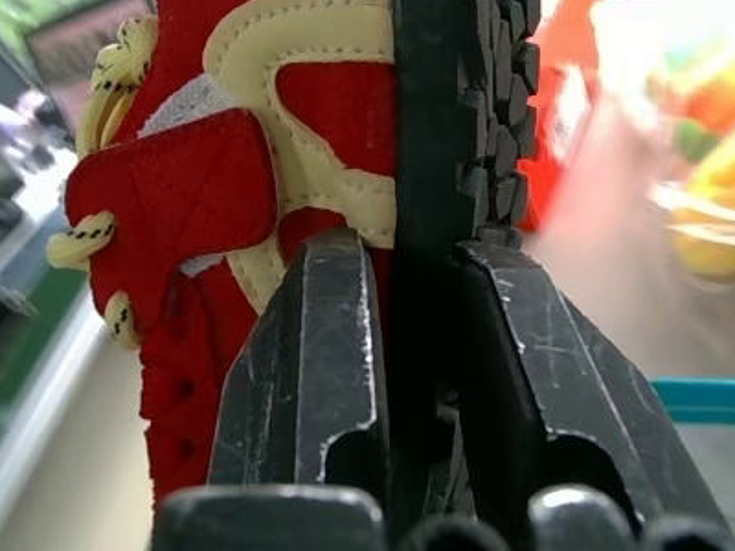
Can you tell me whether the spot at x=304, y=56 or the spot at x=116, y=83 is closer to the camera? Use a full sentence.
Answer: Comparing the spot at x=304, y=56 with the spot at x=116, y=83, the nearer to the camera is the spot at x=304, y=56.
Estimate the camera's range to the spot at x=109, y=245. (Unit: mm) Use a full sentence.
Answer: The spot at x=109, y=245 appears at a camera distance of 134 mm.
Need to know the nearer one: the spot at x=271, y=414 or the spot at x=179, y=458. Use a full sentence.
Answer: Between the spot at x=179, y=458 and the spot at x=271, y=414, the nearer to the camera turns out to be the spot at x=271, y=414.
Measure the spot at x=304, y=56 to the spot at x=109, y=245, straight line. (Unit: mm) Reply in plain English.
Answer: Straight-line distance, the spot at x=304, y=56 to the spot at x=109, y=245: 56 mm.
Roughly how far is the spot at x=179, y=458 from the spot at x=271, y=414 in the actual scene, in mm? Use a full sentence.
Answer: The segment joining the spot at x=179, y=458 and the spot at x=271, y=414 has a length of 78 mm.
